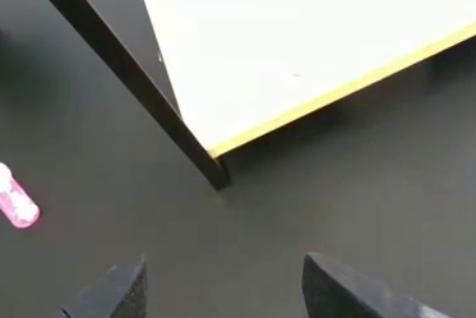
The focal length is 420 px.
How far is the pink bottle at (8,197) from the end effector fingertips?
276 mm
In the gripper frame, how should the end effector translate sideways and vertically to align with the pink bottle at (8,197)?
160 mm to the left, then 52 mm down
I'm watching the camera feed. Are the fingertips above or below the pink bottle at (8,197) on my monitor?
below
